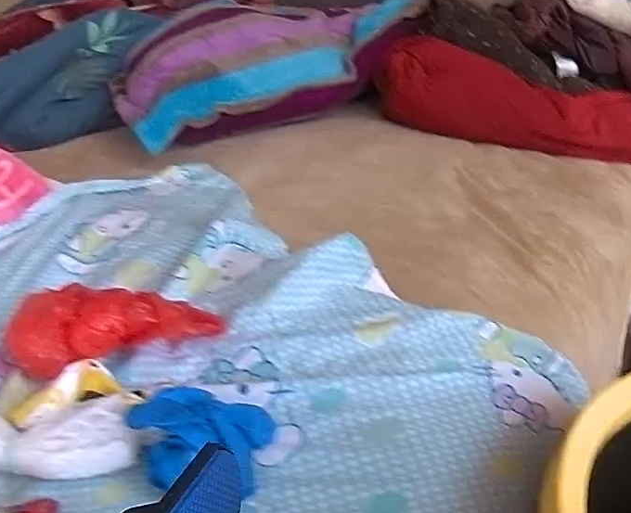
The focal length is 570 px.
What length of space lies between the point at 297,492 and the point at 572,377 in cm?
23.8

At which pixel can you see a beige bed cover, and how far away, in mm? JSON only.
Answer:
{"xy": [464, 208], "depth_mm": 607}

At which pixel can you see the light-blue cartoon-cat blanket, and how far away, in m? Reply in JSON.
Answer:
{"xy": [371, 430], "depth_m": 0.314}

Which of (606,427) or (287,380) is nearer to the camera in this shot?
(606,427)

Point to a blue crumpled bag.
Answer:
(204, 430)

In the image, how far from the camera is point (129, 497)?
27.6 centimetres

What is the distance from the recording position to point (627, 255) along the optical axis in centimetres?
61.3

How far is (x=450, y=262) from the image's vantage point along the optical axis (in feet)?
1.642

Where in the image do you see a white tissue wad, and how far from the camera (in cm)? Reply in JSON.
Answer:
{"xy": [37, 440], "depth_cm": 27.0}

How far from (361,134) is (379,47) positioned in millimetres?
172

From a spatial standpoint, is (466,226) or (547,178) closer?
(466,226)

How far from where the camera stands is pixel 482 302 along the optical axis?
0.443 metres

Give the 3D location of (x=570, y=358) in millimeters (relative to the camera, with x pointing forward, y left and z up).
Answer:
(418, -201, -81)

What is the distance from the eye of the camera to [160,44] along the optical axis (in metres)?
0.792

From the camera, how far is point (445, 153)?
779 millimetres

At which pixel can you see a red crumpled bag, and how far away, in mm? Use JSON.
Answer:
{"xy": [93, 324], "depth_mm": 334}

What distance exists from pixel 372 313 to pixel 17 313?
0.814 feet

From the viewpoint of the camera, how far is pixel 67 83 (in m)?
0.843

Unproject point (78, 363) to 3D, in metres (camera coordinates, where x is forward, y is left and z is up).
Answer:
(0.336, 0.153, -0.062)

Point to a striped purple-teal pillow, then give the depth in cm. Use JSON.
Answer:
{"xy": [251, 73], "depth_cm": 78.2}

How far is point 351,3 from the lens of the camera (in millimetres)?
1532

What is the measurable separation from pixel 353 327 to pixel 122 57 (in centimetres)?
74.1

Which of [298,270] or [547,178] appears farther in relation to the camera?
[547,178]
